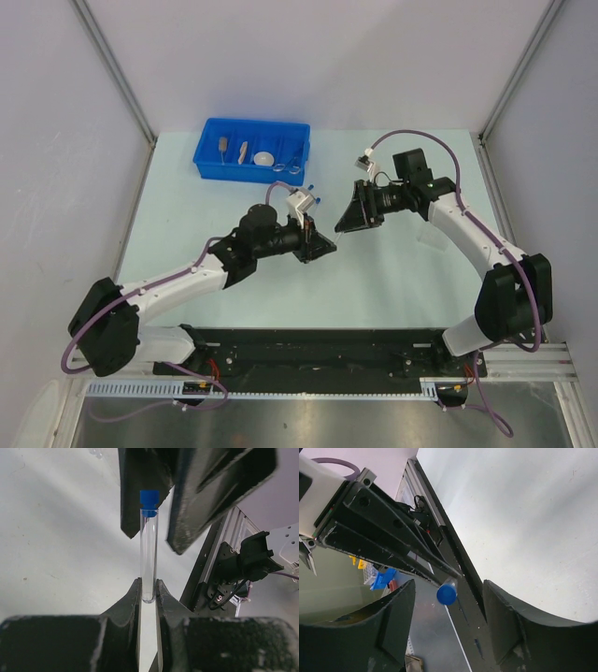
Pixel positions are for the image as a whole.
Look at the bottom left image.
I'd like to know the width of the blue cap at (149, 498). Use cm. 1.2 cm
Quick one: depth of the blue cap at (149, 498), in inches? 4.8 in
